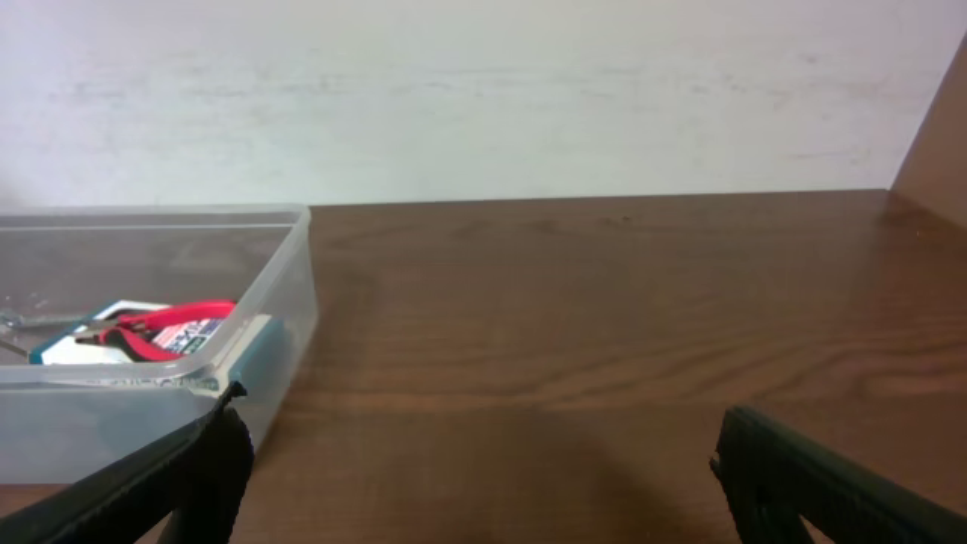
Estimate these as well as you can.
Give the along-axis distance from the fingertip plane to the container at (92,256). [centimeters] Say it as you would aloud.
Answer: Twenty-nine centimetres.
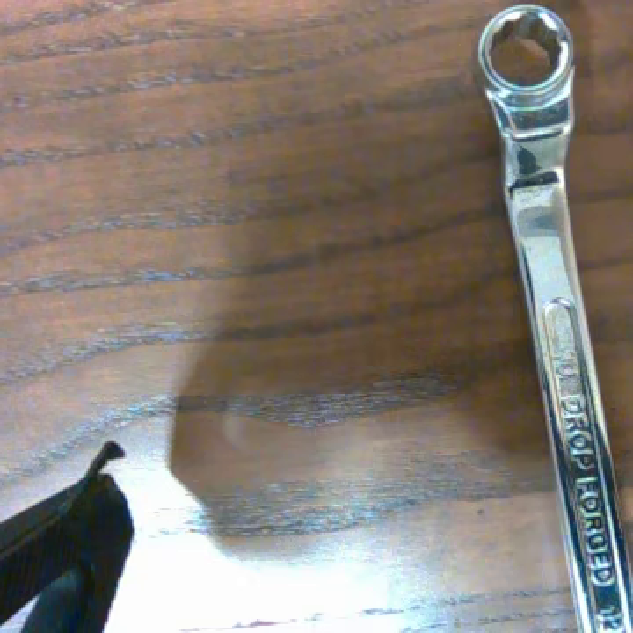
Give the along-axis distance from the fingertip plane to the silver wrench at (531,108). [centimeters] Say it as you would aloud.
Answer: Three centimetres.
